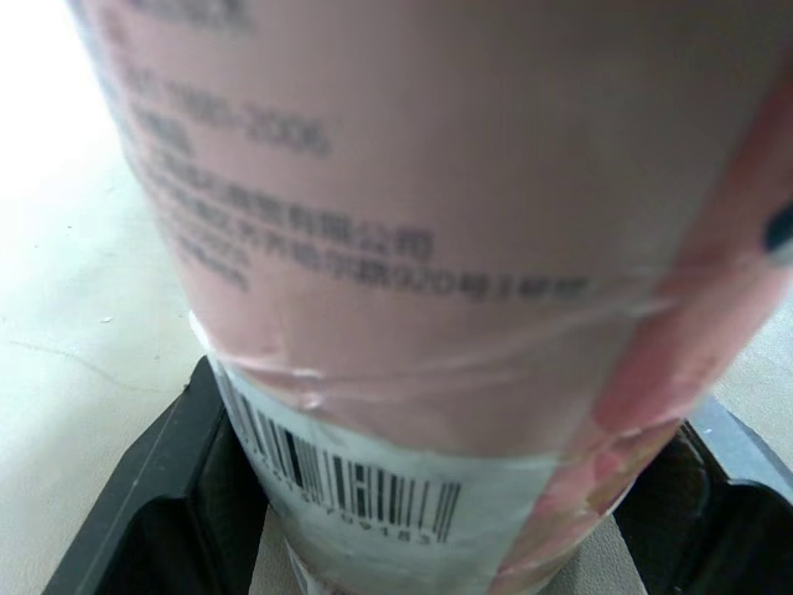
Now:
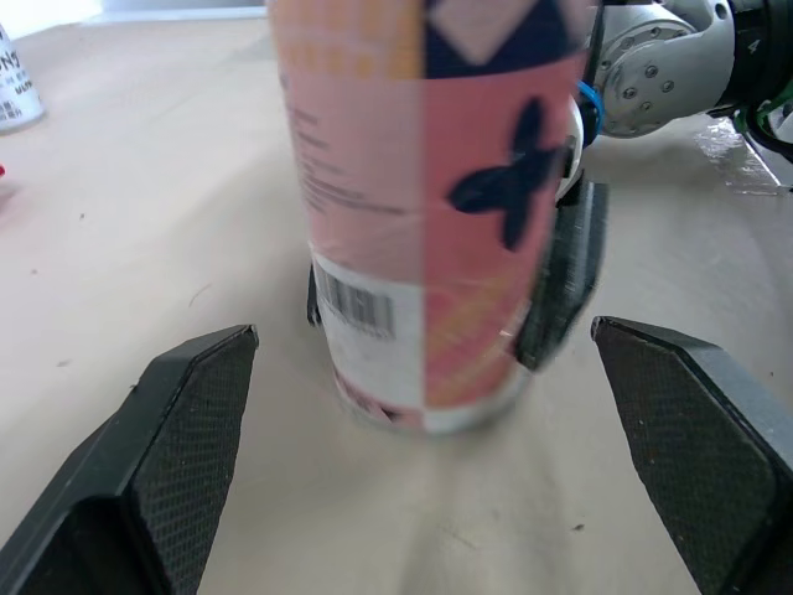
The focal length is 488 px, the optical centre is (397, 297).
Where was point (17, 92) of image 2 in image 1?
out of view
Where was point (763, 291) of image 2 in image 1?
out of view
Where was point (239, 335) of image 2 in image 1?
on the gripper
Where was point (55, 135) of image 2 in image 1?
out of view
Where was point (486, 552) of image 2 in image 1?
out of view
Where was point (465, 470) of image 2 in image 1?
out of view
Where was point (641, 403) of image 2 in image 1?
on the gripper
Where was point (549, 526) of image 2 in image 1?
out of view
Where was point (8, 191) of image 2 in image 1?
out of view
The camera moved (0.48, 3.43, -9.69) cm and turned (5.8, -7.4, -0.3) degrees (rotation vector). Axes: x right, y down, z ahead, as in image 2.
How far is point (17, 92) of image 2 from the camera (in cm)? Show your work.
Match in image 1: out of view, so can't triangulate
Depth ≈ 33.6 cm
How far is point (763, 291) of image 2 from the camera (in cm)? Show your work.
Match in image 1: out of view, so can't triangulate
Depth ≈ 17.6 cm
